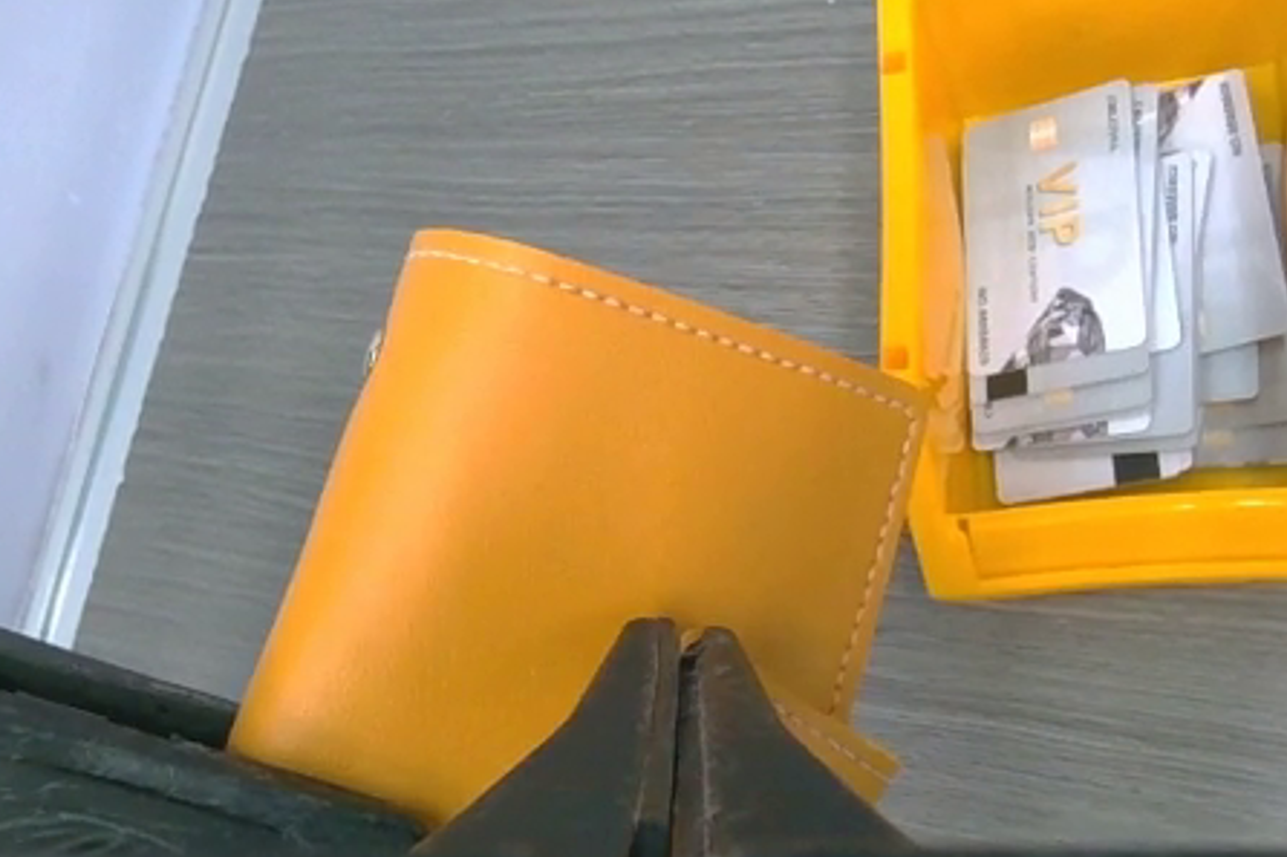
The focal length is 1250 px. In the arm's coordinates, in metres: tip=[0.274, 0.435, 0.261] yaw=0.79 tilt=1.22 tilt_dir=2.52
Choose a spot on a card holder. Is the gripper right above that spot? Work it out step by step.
Card holder: pixel (618, 460)
Where the gripper would land: (1018, 801)
Error right in the picture ≈ 0.000 m
Error up in the picture ≈ 0.020 m
Picture right, in the arm's axes = (cos(yaw), sin(yaw)) = (cos(0.79), sin(0.79)) = (0.704, 0.710)
Picture up, in the arm's axes = (-sin(yaw), cos(yaw)) = (-0.710, 0.704)
Move = error right × picture right + error up × picture up = 0.000 × (0.704, 0.710) + 0.020 × (-0.710, 0.704) = (-0.014, 0.014) m
Goal = tip + move = (0.274, 0.435) + (-0.014, 0.014) = (0.260, 0.449) m
Length of the move = √((-0.014)² + 0.014²) = 0.01980 m
Lined up (within 0.02 m)? 0.01980 < 0.02, so yes
